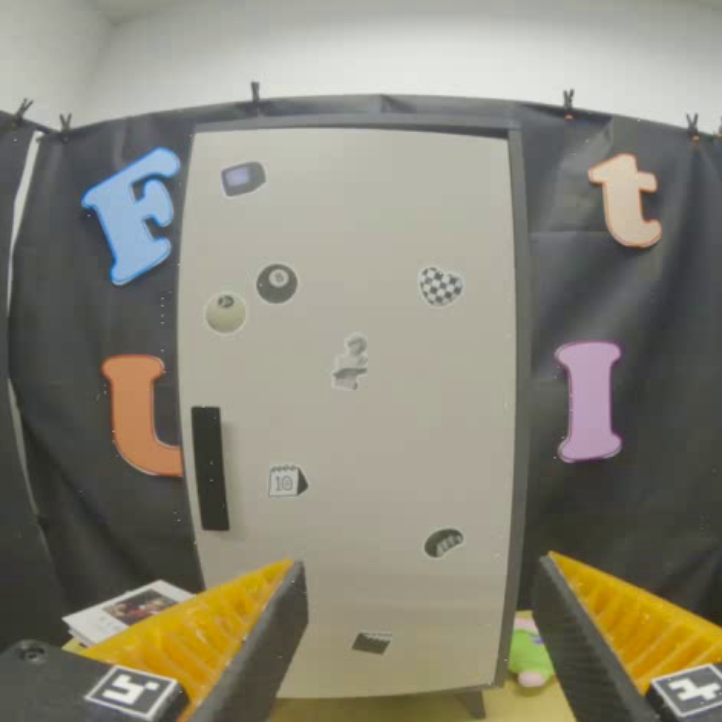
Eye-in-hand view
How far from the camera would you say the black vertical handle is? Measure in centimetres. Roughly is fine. 49 centimeters
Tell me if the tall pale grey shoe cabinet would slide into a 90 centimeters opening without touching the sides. yes
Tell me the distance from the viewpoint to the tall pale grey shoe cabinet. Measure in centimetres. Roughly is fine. 52 centimeters
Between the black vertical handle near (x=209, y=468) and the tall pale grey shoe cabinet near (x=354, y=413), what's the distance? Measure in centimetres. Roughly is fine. 17 centimeters
